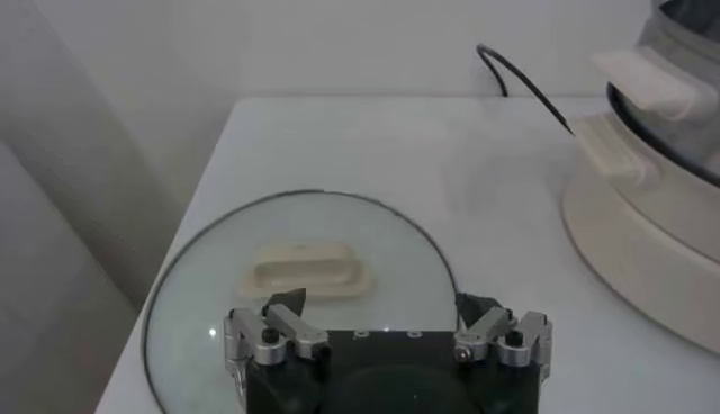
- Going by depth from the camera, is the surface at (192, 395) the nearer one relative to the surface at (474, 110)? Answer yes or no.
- Yes.
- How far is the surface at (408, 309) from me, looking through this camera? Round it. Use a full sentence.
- The distance from the camera to the surface at (408, 309) is 13 in.
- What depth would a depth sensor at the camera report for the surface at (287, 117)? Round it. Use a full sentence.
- The z-distance from the camera to the surface at (287, 117) is 22 in.
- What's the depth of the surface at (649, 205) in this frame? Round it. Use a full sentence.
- The surface at (649, 205) lies at roughly 11 in from the camera.
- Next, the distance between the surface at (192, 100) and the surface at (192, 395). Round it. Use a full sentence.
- A straight line from the surface at (192, 100) to the surface at (192, 395) would be 19 in long.
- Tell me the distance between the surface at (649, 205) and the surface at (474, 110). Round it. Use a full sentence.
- The actual distance between the surface at (649, 205) and the surface at (474, 110) is close to 13 in.
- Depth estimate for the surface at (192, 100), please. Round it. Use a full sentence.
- The camera depth at the surface at (192, 100) is 23 in.
